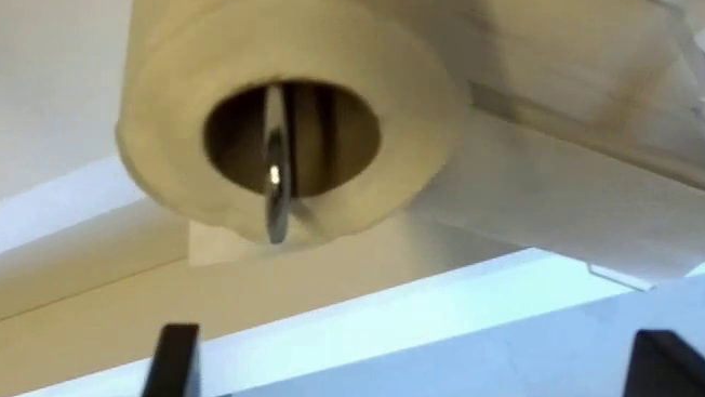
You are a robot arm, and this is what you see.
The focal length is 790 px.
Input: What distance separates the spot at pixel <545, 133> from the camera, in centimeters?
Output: Somewhere near 41.1 centimeters.
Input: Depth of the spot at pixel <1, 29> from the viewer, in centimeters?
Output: 55.4 centimeters.
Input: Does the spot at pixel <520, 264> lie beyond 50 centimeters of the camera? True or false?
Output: True.
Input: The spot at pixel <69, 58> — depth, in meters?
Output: The depth is 0.578 meters.
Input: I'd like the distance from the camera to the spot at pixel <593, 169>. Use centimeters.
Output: That's 43.4 centimeters.
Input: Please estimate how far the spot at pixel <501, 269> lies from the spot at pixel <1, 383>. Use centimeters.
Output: It's about 50.9 centimeters.
